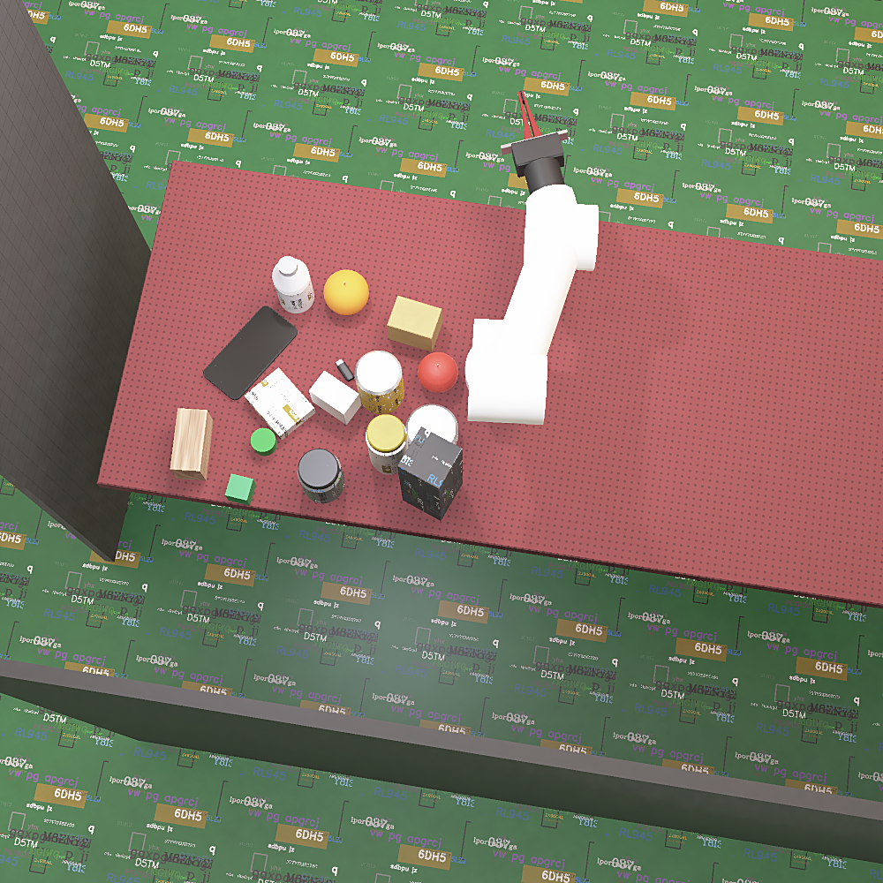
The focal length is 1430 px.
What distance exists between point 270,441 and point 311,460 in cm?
11.5

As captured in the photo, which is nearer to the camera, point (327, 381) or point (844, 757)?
point (327, 381)

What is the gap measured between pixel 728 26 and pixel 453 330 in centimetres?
139.8

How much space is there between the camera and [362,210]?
242.2 cm

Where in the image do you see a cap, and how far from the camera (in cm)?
[264,441], 228.4 cm

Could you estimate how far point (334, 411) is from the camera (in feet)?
7.510

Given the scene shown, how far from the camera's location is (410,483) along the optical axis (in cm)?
213.8

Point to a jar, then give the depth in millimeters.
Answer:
(386,443), 2163 millimeters

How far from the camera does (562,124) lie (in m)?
3.255

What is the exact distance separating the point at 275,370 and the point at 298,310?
107 millimetres

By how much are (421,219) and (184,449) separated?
0.564m

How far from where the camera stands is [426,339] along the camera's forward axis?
229.9cm

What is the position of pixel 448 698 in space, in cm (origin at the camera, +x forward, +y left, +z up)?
(289.9, -1.3, -52.3)

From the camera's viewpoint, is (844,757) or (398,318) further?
(844,757)

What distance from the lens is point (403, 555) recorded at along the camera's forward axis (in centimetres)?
298.3

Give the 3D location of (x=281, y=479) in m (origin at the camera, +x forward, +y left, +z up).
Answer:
(2.293, 0.258, -0.062)

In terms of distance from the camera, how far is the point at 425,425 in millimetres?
2279

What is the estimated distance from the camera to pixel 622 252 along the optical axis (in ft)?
7.856
